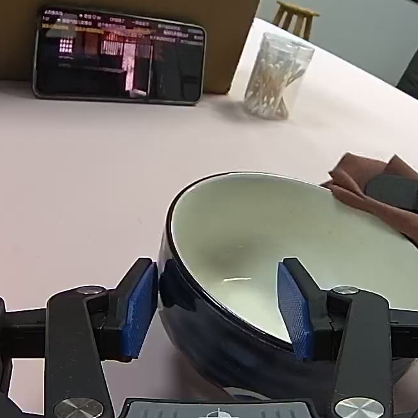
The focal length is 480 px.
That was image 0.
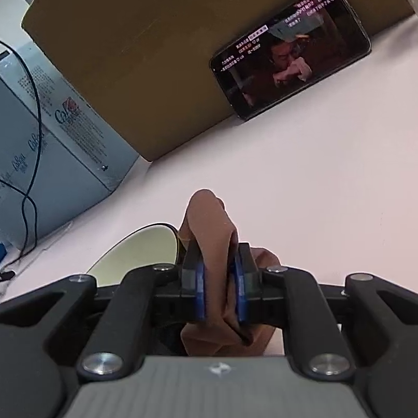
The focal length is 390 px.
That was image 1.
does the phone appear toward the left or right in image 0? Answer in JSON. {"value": "left"}
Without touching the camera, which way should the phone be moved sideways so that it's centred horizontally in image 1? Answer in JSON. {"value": "left"}
